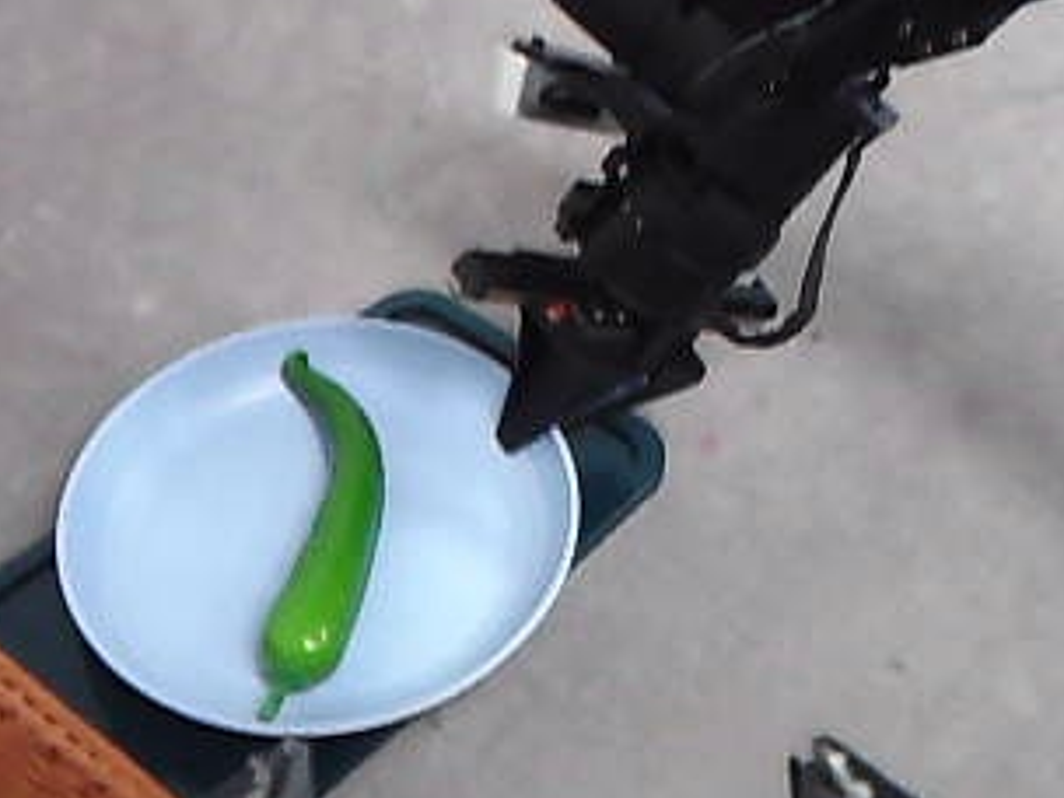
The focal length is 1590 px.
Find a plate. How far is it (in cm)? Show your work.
Pixel: (194, 491)
Opposite edges: (57, 525), (575, 525)
Size in pixels = 575 − 57 = 518 px
True size ≈ 20.6 cm
Depth = focal length × true size ÷ size in pixels = 1590 × 20.6 ÷ 518 = 63.2 cm
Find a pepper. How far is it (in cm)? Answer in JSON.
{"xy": [309, 621], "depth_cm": 60.1}
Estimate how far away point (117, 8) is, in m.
0.897
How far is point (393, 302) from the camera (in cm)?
74.0
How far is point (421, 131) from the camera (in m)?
0.836
